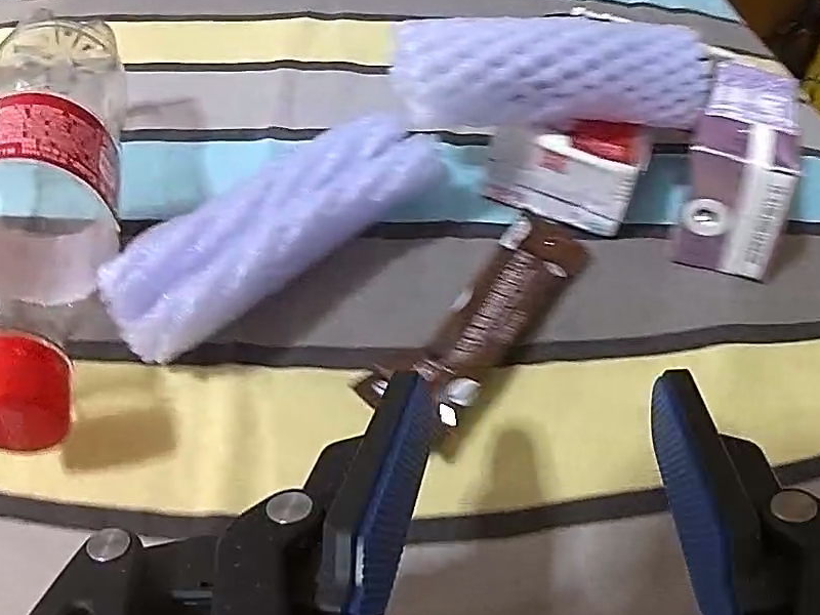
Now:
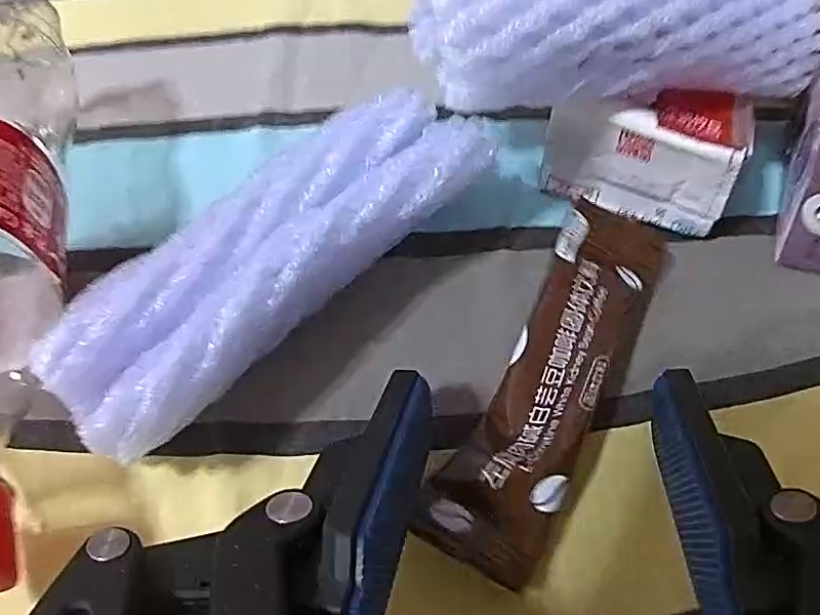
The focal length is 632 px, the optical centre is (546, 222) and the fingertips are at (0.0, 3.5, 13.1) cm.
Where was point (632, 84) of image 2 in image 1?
[549, 114]
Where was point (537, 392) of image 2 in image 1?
[467, 330]
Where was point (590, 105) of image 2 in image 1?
[519, 129]
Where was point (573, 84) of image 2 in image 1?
[504, 112]
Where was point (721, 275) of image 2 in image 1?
[626, 266]
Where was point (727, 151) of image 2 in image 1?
[625, 167]
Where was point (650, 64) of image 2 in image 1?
[563, 99]
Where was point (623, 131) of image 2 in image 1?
[545, 151]
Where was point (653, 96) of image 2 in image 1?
[568, 125]
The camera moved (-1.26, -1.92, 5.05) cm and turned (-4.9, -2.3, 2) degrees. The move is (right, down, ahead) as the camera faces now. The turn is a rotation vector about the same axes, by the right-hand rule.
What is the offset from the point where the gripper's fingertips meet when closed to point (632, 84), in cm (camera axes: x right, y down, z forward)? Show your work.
In image 1: (549, 114)
Lens distortion: small
Without the rotation = (549, 114) rotated by (4.9, 2.3, -2) degrees = (570, 57)
Shift in x = 570 - 632 = -62 px
Pixels from centre = 570 - 546 = 24 px
Depth = (focal length * move right - pixels from centre * move ahead) / shift = (632 * (-1.26) - 24 * 5.05) / (-62) = (-796.32 - 121.2) / (-62) = -917.52 / (-62) = 14.8 cm
Right of the camera = (x - centre x) * depth / focal length = (632 - 546) * 14.8 / 632 = 2.0 cm
Down from the camera = (y - centre y) * depth / focal length = (84 - 222) * 14.8 / 632 = -3.2 cm
Offset = (right, down, depth) - fingertips = (2.0, -3.2, 14.8) - (0.0, 3.5, 13.1) = (2.0, -6.7, 1.7) cm
Between the fingers? no
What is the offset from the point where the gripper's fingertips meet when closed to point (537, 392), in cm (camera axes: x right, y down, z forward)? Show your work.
In image 1: (467, 330)
Lens distortion: small
Without the rotation = (467, 330) rotated by (4.9, 2.3, -2) degrees = (496, 277)
Shift in y = 277 - 392 = -115 px
Pixels from centre = 277 - 222 = 55 px
Depth = (focal length * move down - pixels from centre * move ahead) / shift = (632 * (-1.92) - 55 * 5.05) / (-115) = (-1213.44 - 277.75) / (-115) = -1491.19 / (-115) = 13.0 cm
Right of the camera = (x - centre x) * depth / focal length = (537 - 546) * 13.0 / 632 = -0.2 cm
Down from the camera = (y - centre y) * depth / focal length = (392 - 222) * 13.0 / 632 = 3.5 cm
Offset = (right, down, depth) - fingertips = (-0.2, 3.5, 13.0) - (0.0, 3.5, 13.1) = (-0.2, 0.0, -0.1) cm
Between the fingers? yes
